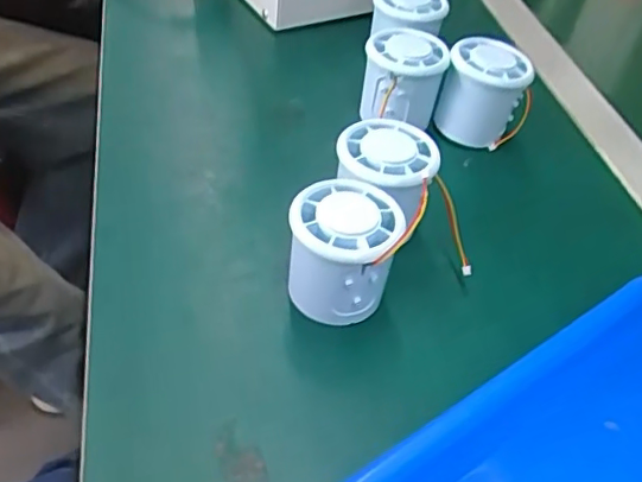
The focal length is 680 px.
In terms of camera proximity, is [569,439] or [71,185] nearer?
[569,439]

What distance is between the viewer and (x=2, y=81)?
89.2cm

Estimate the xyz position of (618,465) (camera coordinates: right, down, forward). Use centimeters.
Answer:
(13.5, 10.2, 31.1)

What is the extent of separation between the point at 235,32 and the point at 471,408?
1.386ft

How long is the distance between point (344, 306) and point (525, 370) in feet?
0.30

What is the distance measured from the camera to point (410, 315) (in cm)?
37.2

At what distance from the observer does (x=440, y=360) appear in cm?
34.9

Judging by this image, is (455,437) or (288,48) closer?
(455,437)

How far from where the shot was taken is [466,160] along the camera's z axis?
0.48 metres

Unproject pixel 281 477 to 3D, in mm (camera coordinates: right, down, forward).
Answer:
(-17, 103, 299)

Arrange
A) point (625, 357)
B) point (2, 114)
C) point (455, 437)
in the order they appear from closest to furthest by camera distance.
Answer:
point (455, 437) → point (625, 357) → point (2, 114)

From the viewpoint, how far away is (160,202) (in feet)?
1.33

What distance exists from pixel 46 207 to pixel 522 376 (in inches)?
32.07

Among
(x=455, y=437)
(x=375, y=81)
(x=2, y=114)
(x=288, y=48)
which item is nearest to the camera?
(x=455, y=437)

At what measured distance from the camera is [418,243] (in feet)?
1.30

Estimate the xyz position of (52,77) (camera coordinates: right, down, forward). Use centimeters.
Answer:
(-36.0, -21.9, 91.8)

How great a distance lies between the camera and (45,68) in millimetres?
916

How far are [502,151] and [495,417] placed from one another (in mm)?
240

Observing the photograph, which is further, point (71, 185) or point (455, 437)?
point (71, 185)

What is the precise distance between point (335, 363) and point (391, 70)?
0.21 metres

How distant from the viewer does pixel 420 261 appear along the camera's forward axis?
0.39 metres

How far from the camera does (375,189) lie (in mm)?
359

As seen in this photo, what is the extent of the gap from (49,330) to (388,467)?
649 mm
